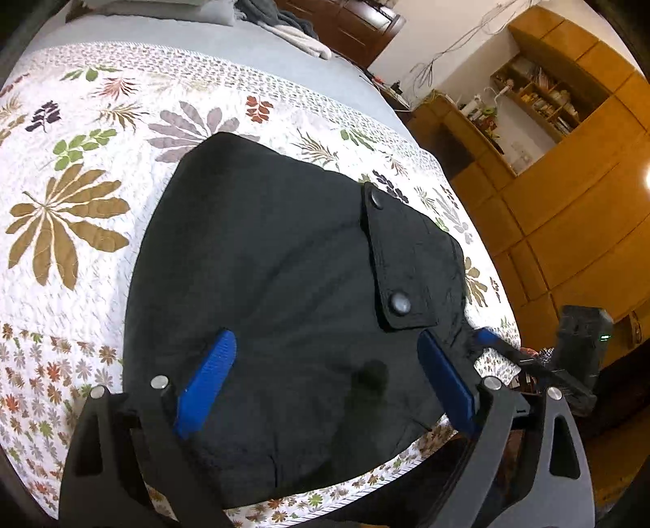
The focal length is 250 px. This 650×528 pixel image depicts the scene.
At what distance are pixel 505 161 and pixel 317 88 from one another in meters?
1.483

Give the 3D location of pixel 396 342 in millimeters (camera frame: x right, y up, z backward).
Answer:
(47, -50, -160)

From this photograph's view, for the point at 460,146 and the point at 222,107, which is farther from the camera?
the point at 460,146

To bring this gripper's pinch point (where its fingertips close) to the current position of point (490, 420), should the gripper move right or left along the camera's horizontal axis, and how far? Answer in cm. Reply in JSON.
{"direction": "right", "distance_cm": 4.7}

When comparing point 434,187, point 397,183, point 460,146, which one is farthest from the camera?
point 460,146

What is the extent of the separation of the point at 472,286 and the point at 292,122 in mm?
460

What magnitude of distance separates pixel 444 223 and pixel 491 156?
4.796 ft

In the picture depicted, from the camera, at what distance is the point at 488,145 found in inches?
55.00

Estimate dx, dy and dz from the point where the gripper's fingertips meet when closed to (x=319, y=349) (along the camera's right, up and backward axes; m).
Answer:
(-0.004, -0.011, -0.006)

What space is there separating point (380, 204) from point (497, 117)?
108.20 inches

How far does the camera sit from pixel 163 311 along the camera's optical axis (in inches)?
4.00

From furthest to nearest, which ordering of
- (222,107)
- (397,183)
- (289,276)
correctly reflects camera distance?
(397,183)
(222,107)
(289,276)

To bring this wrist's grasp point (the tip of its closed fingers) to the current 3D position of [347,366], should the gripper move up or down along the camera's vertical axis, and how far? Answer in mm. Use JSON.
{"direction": "down", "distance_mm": 24}

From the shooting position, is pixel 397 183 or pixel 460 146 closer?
pixel 397 183

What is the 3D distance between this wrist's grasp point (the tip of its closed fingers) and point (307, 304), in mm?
20

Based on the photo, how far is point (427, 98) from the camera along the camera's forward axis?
70.86 inches

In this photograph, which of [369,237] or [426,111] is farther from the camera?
[426,111]

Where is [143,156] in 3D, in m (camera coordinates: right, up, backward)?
(-0.200, 0.121, -0.200)

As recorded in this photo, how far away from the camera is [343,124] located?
51.7 cm

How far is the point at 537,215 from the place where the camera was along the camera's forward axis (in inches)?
44.07

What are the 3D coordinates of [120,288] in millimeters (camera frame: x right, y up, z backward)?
(-143, -15, -131)

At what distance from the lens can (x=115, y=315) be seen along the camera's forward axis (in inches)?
4.79

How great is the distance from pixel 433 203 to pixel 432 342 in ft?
1.702

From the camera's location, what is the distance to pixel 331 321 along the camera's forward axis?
5.68 inches

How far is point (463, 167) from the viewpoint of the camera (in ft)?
5.191

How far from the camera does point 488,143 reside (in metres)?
1.398

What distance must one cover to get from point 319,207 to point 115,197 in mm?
180
